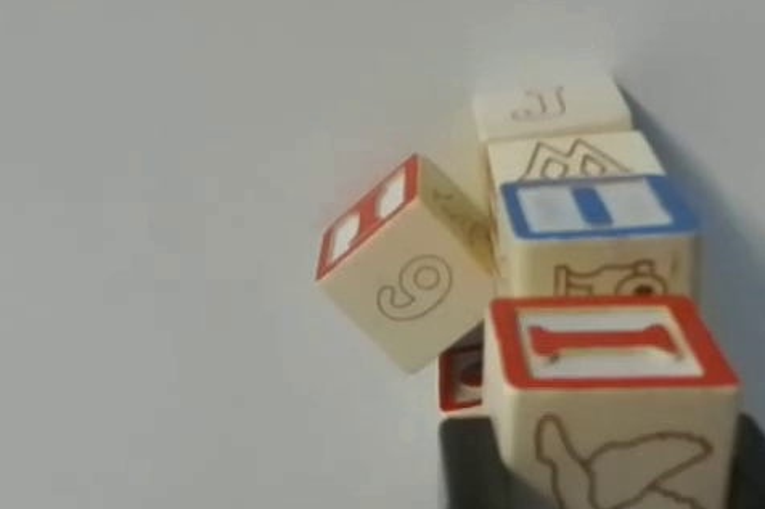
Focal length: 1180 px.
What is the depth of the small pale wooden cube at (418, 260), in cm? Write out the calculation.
True size ≈ 3.6 cm
Opposite edges: (355, 324), (473, 206)
Size in pixels = √((473 - 355)² + (324 - 206)²) = 167 px
Distance = focal length × true size / size in pixels = 1180 × 3.6 / 167 = 25.4 cm
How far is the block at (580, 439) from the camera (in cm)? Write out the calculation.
True size ≈ 3.1 cm
Opposite edges: (497, 439), (733, 439)
Size in pixels = 733 - 497 = 236 px
Distance = focal length × true size / size in pixels = 1180 × 3.1 / 236 = 15.5 cm
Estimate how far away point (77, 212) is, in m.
0.27
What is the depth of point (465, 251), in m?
0.24
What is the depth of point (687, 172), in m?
0.26
